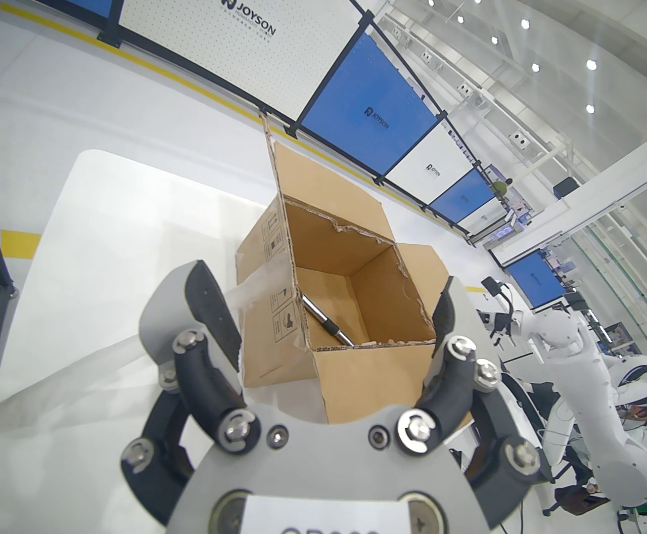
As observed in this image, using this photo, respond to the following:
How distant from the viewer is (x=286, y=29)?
1689 mm

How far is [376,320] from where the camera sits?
554mm

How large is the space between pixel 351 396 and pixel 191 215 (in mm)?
403

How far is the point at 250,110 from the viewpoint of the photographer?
2.091 metres

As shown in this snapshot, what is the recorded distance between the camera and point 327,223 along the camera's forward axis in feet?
1.399

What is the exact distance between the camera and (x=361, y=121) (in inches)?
98.56

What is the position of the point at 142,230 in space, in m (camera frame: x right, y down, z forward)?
(-0.288, -0.057, 0.361)

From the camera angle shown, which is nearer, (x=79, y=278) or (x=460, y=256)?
(x=79, y=278)

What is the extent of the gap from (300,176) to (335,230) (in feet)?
0.373

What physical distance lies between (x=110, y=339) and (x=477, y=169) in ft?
14.367

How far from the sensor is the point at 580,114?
4.195 m

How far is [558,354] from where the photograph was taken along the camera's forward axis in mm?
503

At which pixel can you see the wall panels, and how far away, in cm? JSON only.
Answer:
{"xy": [366, 110], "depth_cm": 241.5}

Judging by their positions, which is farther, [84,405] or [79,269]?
[79,269]

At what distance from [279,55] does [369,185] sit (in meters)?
1.621

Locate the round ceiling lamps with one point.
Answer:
[591,65]

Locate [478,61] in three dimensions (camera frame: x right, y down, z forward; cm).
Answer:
(315.0, -433.2, 474.3)

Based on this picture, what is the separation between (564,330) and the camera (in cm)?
50.2

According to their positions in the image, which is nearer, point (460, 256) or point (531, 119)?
point (460, 256)
